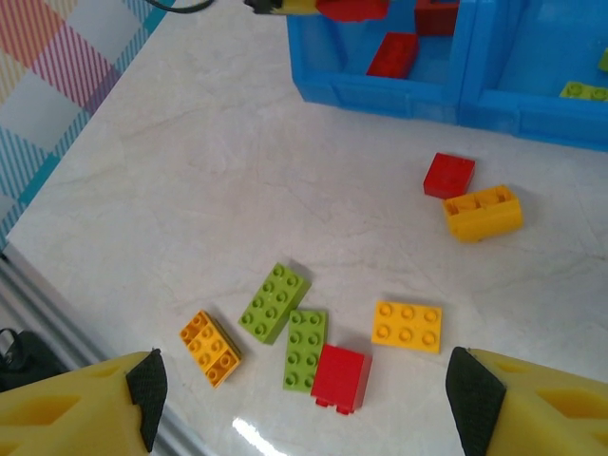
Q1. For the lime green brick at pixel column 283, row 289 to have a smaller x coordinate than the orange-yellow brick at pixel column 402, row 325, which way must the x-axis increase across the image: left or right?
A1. Right.

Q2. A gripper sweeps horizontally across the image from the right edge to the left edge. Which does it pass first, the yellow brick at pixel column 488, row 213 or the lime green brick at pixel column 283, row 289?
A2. The yellow brick.

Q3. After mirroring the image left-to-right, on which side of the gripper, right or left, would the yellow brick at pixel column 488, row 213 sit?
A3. Left.

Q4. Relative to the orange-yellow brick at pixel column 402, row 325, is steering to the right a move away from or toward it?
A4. Toward.

